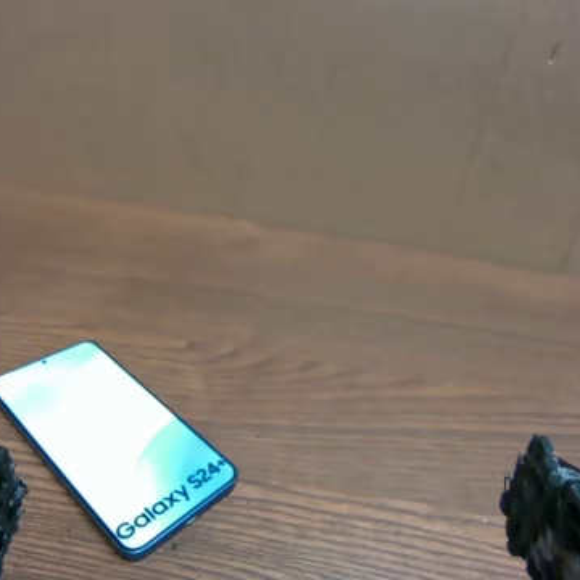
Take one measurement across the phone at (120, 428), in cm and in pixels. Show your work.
Real size ≈ 7.3 cm
Edges: (60, 477), (158, 398)
Size in pixels = √((158 - 60)² + (477 - 398)²) = 126 px
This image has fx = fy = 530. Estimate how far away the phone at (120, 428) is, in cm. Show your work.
Distance from the camera = focal length × real size / size in pixels = 530 × 7.3 / 126 = 30.7 cm
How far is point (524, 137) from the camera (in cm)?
55.5
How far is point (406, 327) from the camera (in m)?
0.47
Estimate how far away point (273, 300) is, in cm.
47.5
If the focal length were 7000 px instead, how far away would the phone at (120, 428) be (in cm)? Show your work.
Distance from the camera = focal length × real size / size in pixels = 7000 × 7.3 / 126 = 405.6 cm
